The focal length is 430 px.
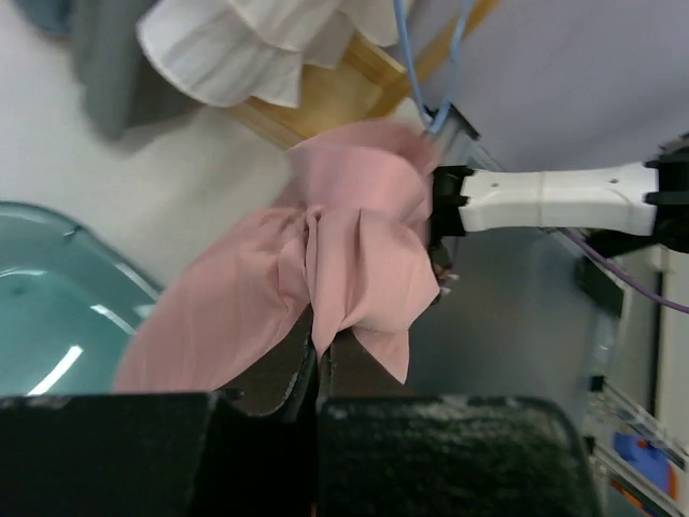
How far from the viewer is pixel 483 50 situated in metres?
0.680

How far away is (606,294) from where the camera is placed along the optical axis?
856 mm

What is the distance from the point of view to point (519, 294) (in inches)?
29.38

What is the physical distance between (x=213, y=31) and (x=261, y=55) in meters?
0.052

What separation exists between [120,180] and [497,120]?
62.2 centimetres

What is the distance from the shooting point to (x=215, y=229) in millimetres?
511

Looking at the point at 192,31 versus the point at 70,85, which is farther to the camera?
the point at 70,85

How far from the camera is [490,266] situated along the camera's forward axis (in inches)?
28.76

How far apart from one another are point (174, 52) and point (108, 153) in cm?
21.8

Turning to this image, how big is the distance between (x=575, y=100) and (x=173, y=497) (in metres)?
0.790

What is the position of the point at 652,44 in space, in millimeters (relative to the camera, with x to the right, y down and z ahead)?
(420, -295, 567)

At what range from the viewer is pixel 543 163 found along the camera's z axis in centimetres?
77.2

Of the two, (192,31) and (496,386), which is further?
(496,386)

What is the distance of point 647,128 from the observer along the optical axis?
646mm

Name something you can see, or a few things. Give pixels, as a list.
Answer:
- skirt [355, 248]

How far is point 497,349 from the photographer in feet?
2.242

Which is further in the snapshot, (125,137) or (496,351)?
(496,351)

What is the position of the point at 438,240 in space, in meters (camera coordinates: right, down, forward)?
(0.125, -0.029, 0.548)
